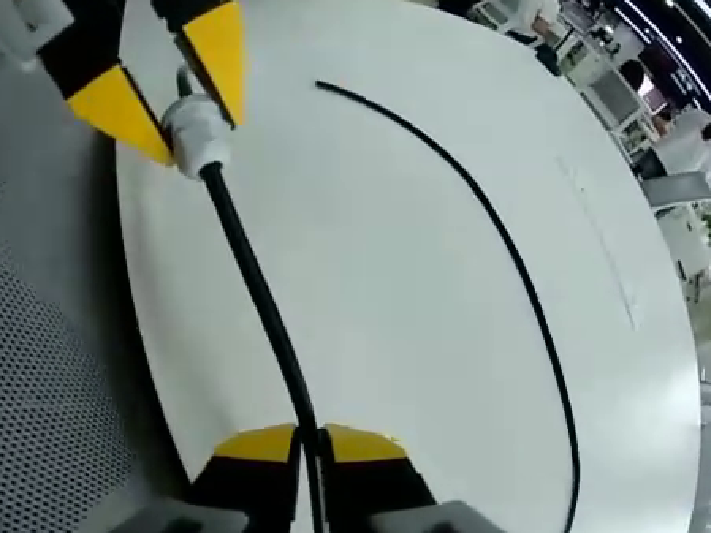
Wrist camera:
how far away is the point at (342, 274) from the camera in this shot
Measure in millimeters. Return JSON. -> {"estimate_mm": 221}
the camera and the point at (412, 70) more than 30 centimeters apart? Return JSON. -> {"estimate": true}
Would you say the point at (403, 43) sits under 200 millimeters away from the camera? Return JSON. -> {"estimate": false}
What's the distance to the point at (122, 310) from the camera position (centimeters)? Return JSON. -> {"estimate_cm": 16.7}
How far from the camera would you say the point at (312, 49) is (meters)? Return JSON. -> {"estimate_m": 0.322}
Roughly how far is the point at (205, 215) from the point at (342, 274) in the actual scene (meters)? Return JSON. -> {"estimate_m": 0.099}
